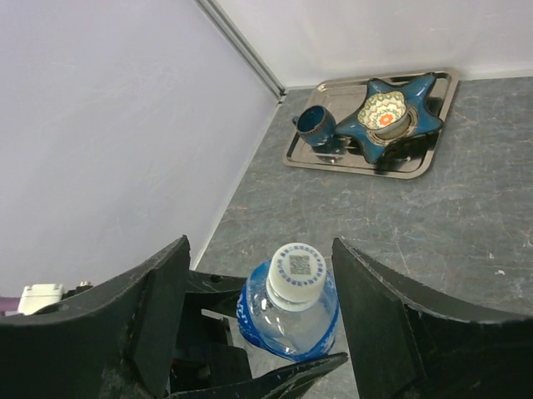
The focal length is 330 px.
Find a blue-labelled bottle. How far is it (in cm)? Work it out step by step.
Location: (287, 305)
Opposite edges: (274, 353), (313, 247)
Apparent size = sqrt((313 - 274)**2 + (353 - 247)**2) = 113 px
Physical size ~ 6.7 cm
Depth = focal length * physical size / apparent size = 330 * 6.7 / 113 = 19.6 cm
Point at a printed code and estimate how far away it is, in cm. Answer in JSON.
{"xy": [301, 268], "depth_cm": 17.4}
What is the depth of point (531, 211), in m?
0.466
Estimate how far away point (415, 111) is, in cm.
63.1
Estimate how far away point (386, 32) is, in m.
0.648
